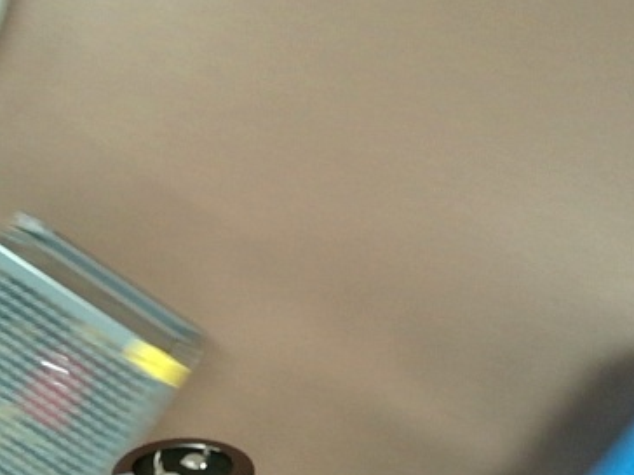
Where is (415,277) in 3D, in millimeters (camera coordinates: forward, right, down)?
(307, 43, 18)

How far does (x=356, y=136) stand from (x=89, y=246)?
0.423 feet

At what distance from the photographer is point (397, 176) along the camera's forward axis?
301 mm

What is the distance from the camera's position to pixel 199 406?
31.4 centimetres

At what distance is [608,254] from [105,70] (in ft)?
0.757

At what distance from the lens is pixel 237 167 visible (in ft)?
0.980

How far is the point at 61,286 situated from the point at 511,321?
0.643ft

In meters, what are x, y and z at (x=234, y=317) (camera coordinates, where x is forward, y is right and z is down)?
(0.308, -0.038, 0.037)

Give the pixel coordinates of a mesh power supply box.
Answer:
(30,401)

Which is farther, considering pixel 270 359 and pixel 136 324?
pixel 270 359

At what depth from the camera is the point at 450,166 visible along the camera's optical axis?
30.1 centimetres

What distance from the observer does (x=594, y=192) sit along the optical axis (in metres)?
0.303

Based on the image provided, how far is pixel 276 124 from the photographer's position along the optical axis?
29.7 cm

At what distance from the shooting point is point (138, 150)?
11.69 inches

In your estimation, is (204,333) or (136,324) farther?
(204,333)

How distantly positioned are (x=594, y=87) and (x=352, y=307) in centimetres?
13.3

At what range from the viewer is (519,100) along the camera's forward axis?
0.975 ft
